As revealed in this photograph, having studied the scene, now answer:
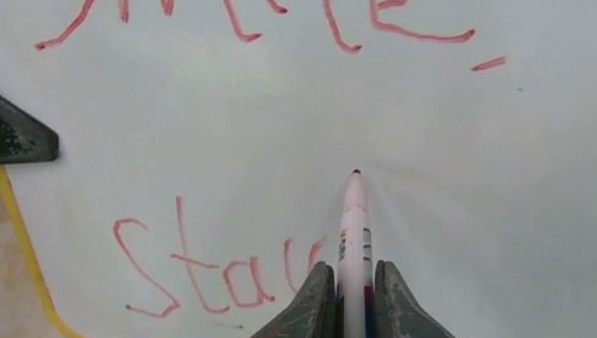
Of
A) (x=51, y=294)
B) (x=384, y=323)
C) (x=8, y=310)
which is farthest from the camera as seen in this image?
(x=8, y=310)

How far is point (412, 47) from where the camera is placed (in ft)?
0.619

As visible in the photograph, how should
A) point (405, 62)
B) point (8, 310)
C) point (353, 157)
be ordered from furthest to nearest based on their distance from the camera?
point (8, 310)
point (353, 157)
point (405, 62)

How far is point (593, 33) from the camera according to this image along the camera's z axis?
169 mm

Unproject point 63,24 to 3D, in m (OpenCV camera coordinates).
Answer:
(-0.090, -0.056, 0.225)

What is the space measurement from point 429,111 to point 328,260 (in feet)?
0.275

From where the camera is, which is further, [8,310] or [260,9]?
[8,310]

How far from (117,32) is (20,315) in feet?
0.708

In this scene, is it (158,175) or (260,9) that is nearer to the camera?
(260,9)

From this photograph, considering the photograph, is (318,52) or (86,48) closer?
(318,52)

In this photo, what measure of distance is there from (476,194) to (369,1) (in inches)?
3.30

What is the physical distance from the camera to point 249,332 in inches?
10.68

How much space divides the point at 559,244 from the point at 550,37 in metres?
0.084

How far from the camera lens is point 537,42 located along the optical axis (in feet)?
0.576

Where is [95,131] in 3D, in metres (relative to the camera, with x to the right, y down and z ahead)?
(-0.086, -0.016, 0.243)

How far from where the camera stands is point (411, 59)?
19.1 cm

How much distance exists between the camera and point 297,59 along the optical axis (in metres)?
0.203

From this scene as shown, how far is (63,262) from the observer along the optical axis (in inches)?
11.18

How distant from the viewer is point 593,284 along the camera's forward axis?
0.207 m

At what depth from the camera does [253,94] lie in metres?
0.214

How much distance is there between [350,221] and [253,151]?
7.5 cm

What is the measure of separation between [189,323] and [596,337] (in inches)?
7.80

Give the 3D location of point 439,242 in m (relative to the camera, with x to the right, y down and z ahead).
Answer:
(0.060, 0.031, 0.219)
